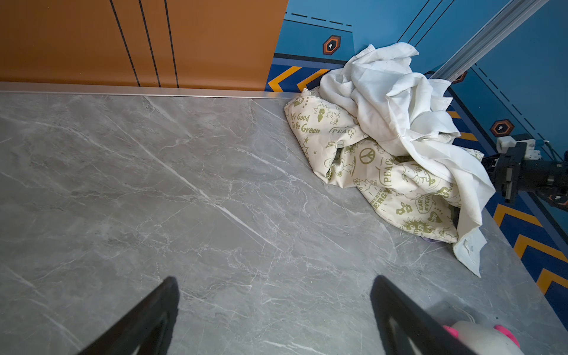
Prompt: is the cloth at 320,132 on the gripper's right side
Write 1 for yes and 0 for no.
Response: 1

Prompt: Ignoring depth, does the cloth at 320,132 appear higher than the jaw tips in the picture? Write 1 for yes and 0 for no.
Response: 1

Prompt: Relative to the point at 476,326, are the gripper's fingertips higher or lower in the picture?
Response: higher

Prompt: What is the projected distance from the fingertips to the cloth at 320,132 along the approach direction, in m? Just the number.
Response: 0.334

